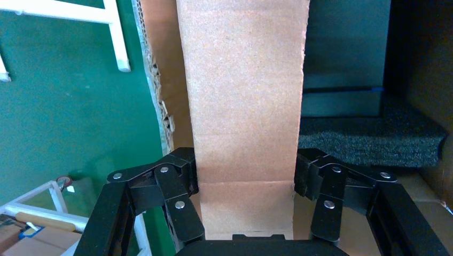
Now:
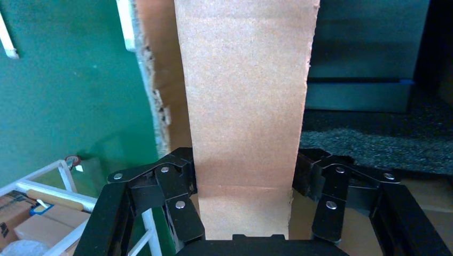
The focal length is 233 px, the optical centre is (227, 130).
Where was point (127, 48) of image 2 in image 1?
[120, 68]
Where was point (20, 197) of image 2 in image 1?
[9, 221]
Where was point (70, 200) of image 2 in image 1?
[62, 221]
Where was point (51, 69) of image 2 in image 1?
[43, 91]
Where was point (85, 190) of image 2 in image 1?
[76, 211]
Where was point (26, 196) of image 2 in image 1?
[16, 219]
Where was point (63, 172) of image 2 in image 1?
[54, 193]
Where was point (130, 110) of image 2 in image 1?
[122, 128]
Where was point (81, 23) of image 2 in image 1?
[74, 46]
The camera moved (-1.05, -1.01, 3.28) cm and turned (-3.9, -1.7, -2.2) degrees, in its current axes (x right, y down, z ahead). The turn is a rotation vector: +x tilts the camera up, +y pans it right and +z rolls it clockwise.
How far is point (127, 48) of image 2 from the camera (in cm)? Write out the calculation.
In image 1: (120, 68)
Lens distortion: small
Corrected for the turn = (120, 68) rotated by (3.9, 1.7, 2.2) degrees = (129, 48)
Shift in x = 129 - 127 = 2 px, too small to triangulate
Estimated depth ≈ 106.6 cm
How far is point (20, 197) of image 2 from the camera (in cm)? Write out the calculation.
In image 1: (9, 221)
Lens distortion: small
Corrected for the turn = (9, 221) rotated by (3.9, 1.7, 2.2) degrees = (23, 193)
Shift in y = 193 - 197 = -4 px, too small to triangulate
Estimated depth ≈ 118.9 cm
